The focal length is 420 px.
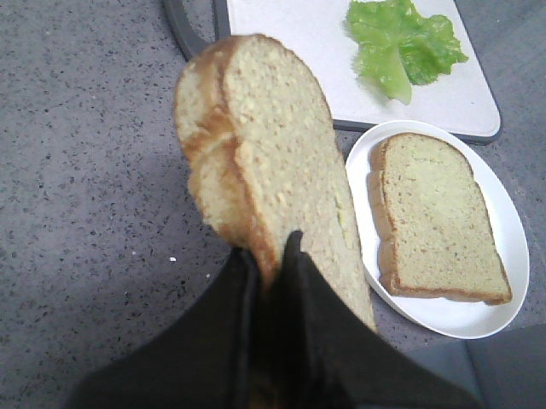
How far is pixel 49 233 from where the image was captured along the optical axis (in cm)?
23.9

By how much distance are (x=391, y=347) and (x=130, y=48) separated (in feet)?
0.990

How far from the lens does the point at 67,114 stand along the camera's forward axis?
0.894ft

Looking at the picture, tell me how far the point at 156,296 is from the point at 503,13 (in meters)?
0.597

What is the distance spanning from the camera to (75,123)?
27.3 cm

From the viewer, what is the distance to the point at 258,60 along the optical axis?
0.134 metres

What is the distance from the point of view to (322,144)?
6.44 inches

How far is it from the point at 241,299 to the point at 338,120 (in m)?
0.293

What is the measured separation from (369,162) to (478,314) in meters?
0.147

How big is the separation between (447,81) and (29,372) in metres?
0.445

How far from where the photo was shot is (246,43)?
131mm

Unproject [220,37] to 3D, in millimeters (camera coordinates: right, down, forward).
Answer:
(-44, -123, 348)

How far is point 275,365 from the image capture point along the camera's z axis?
10.5 cm

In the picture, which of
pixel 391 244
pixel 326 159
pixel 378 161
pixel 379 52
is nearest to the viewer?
pixel 326 159

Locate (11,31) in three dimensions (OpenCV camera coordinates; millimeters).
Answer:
(-175, -103, 281)

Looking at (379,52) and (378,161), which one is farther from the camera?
(379,52)

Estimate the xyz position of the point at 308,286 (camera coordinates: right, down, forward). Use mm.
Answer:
(8, 23, 95)

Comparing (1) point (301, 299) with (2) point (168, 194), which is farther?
(2) point (168, 194)

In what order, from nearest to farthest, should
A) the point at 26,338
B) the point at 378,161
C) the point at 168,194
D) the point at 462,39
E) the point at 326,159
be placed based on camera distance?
the point at 326,159, the point at 26,338, the point at 168,194, the point at 378,161, the point at 462,39

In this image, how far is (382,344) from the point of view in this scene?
75mm

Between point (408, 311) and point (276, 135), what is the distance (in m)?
0.229

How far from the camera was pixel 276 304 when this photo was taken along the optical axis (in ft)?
0.360

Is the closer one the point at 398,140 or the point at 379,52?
the point at 398,140
